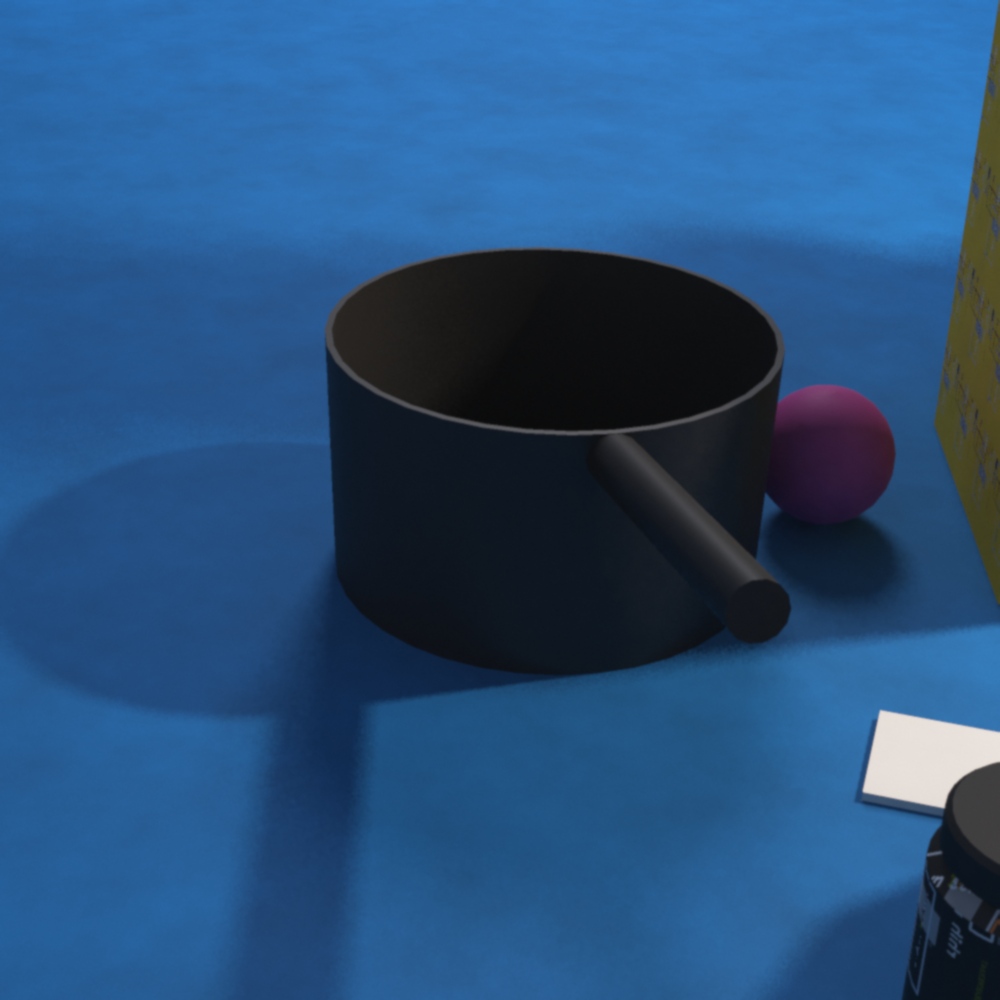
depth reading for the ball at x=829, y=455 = 88.6 centimeters
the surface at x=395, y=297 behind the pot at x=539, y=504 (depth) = 13.2 centimeters
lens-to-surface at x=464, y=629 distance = 80.4 centimeters
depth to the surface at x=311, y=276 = 118.4 centimeters
